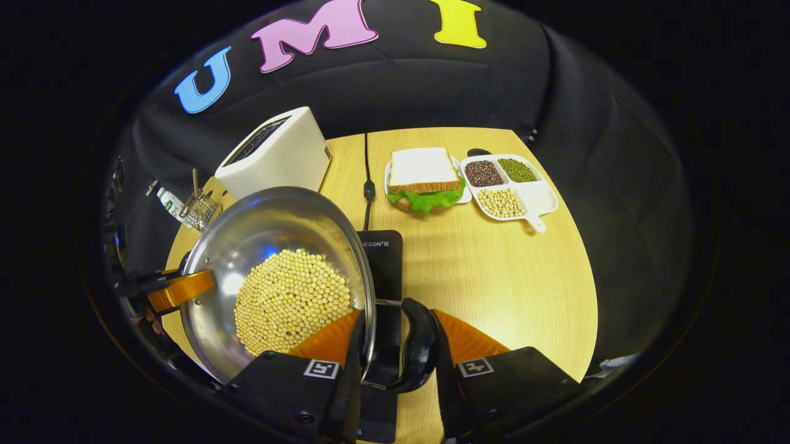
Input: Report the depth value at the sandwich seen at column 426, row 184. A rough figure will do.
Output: Roughly 0.27m
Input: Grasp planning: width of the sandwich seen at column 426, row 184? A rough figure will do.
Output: Roughly 0.11m
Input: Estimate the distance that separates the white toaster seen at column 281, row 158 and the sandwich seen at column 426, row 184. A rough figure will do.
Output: Roughly 0.22m
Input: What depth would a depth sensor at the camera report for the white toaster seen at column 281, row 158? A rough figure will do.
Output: Roughly 0.24m
